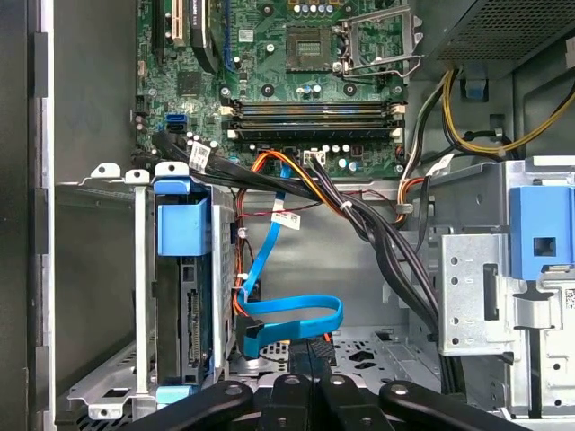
Work out how far the disk near (193, 315) is from the camera's viewpoint.
[a] 49.0 cm
[b] 30.3 cm
[c] 18.7 cm
[d] 11.5 cm
Answer:
[c]
Could you estimate how far pixel (32, 144) is from the camera?
[a] 4.8 cm
[b] 7.3 cm
[c] 16.9 cm
[d] 11.1 cm
Answer:
[c]
Compare the depth of pixel (477, 225) and pixel (414, 198). Which is farther?
[a] pixel (414, 198)
[b] pixel (477, 225)
Answer:
[a]
How far away from the viewer does pixel (335, 92) sit?
[a] 69.8 cm
[b] 32.5 cm
Answer:
[b]
How much distance separates the camera from pixel (177, 211)?
[a] 26.5 cm
[b] 18.2 cm
Answer:
[b]
